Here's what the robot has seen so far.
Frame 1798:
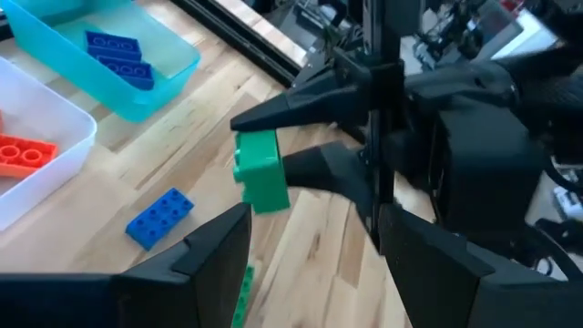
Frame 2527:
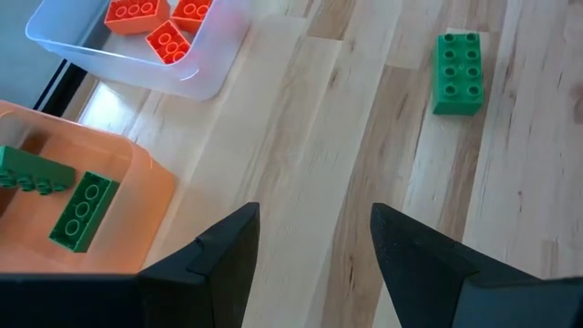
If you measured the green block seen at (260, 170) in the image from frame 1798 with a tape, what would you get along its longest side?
Approximately 0.043 meters.

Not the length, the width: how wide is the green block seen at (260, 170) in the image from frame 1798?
Approximately 0.024 meters.

